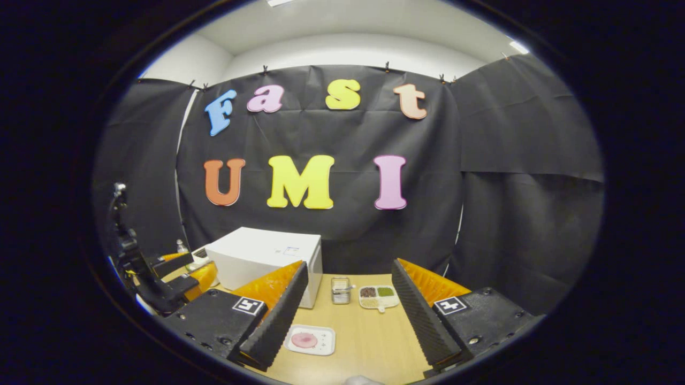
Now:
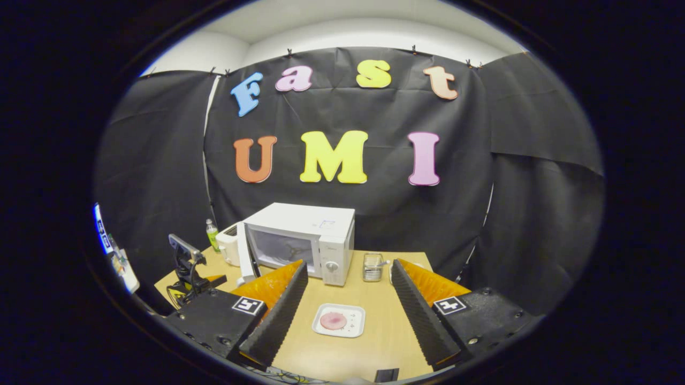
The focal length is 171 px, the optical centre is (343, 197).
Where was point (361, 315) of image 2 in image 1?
[331, 335]
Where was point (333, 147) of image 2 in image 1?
[299, 173]
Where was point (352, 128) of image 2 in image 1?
[319, 152]
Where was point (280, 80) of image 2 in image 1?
[252, 100]
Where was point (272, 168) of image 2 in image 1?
[240, 192]
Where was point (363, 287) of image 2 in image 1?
[332, 310]
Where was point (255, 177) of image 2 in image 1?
[223, 200]
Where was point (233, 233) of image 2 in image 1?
[203, 255]
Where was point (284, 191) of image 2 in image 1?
[252, 215]
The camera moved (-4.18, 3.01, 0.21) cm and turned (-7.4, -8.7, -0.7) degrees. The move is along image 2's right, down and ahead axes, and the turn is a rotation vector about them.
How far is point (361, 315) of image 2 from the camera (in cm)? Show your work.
Same point in image 1: (331, 335)
Lens distortion: too large to triangulate
Estimated depth ~ 41.2 cm
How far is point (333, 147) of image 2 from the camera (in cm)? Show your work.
Same point in image 1: (299, 173)
Lens distortion: too large to triangulate
Estimated depth ~ 85.3 cm
